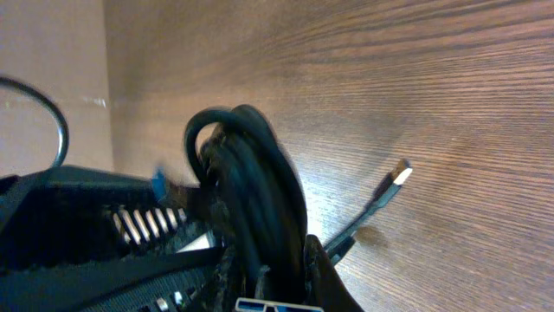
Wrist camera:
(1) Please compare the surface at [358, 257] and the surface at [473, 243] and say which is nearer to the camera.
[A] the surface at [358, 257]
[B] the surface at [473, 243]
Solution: [B] the surface at [473, 243]
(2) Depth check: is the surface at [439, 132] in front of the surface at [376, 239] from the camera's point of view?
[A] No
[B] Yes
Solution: [B] Yes
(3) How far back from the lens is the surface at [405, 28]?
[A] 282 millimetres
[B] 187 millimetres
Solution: [B] 187 millimetres
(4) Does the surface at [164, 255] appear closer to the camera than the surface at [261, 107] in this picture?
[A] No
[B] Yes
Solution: [B] Yes
